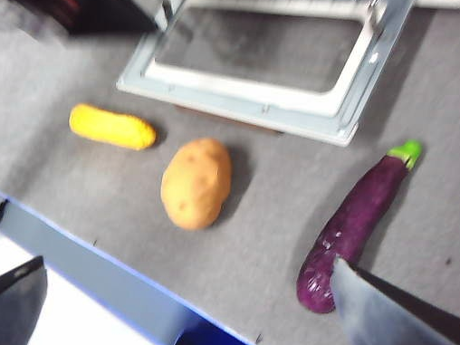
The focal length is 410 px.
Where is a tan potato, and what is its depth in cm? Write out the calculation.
Pixel: (198, 171)
Edge pixels: (196, 139), (196, 228)
Size in the image = 228 - 139 = 89 px
True size ≈ 8.7 cm
Distance = focal length · true size / size in the image = 410 · 8.7 / 89 = 40.1 cm
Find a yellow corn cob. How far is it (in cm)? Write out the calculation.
Pixel: (94, 123)
Edge pixels: (109, 142), (116, 113)
Size in the image = √((116 - 109)² + (142 - 113)²) = 30 px
True size ≈ 3.6 cm
Distance = focal length · true size / size in the image = 410 · 3.6 / 30 = 49.2 cm
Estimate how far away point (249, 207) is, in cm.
40.4
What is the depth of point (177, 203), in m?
0.381
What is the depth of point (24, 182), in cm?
57.0
